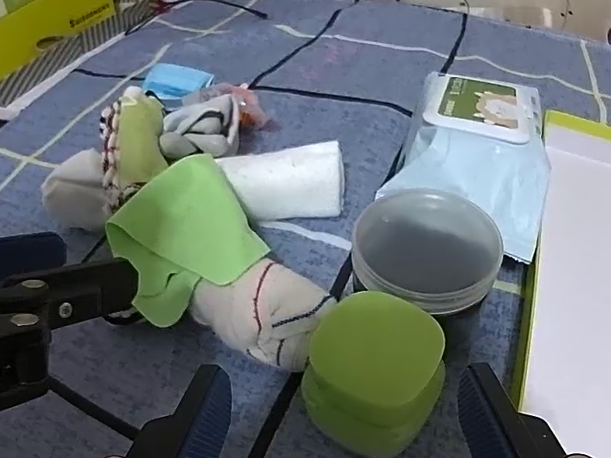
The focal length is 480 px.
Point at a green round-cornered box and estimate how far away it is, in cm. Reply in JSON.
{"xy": [371, 386], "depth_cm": 16.6}
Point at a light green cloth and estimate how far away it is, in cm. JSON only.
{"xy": [185, 231], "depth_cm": 23.4}
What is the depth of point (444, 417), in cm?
21.3
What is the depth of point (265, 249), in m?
0.243
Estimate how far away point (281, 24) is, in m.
0.566
